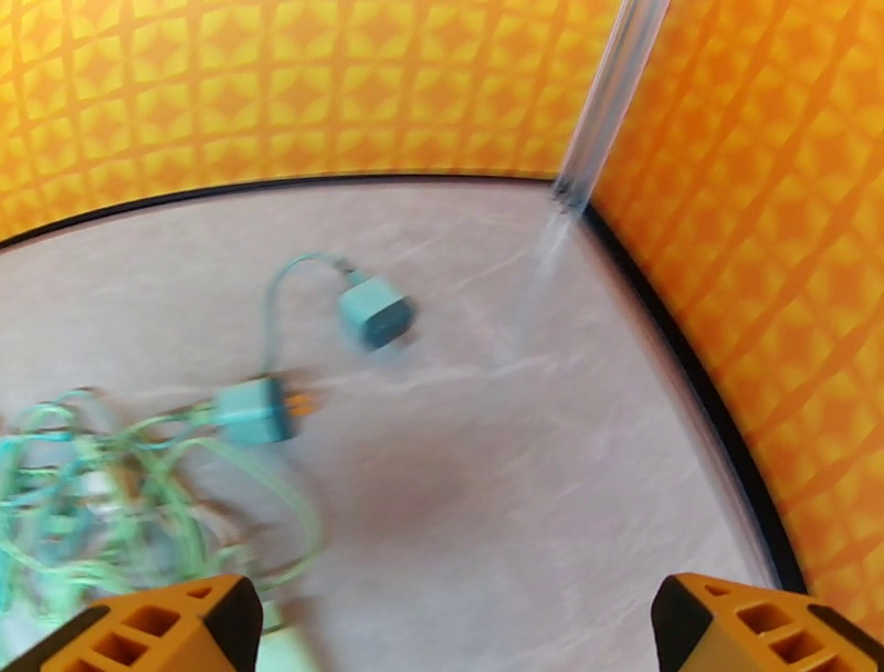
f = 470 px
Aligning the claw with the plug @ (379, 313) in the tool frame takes 6 cm left and 3 cm down.
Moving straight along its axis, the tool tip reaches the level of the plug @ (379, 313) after 24 cm.
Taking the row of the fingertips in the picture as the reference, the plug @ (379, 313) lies above it.
